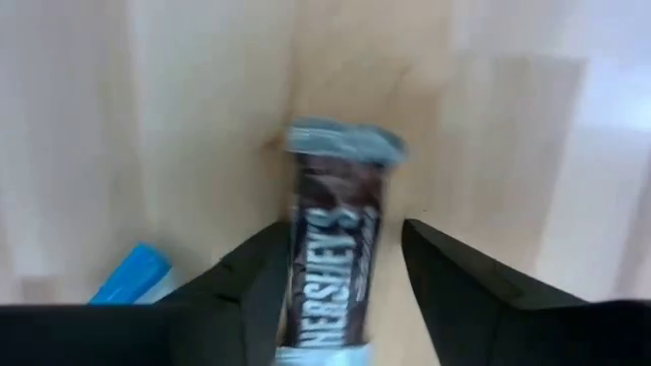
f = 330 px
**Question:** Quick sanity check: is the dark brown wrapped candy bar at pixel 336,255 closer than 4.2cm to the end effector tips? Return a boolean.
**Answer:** True

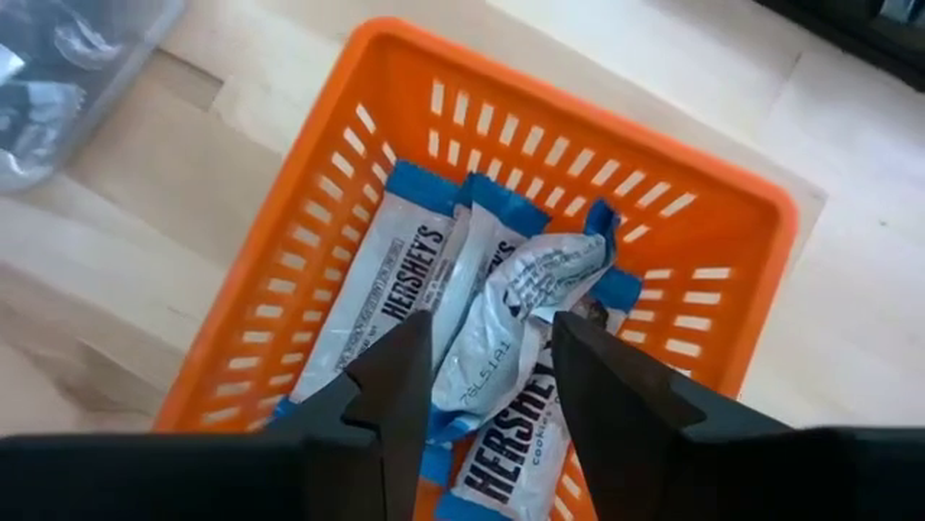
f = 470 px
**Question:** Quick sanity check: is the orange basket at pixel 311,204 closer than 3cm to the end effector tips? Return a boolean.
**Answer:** False

